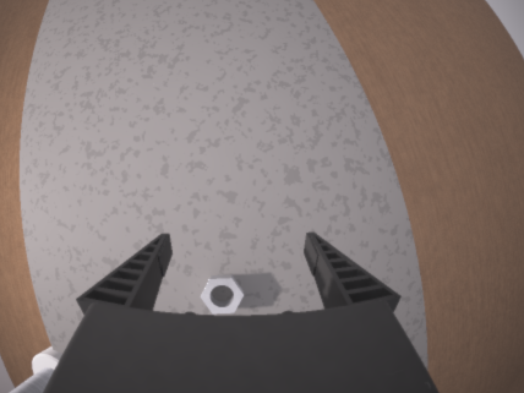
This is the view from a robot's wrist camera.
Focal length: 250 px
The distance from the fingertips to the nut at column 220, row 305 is 5.0 inches.
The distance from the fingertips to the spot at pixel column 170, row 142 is 6.9 inches.
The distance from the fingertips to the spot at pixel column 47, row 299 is 11.7 inches.
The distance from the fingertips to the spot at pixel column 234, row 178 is 5.3 inches.
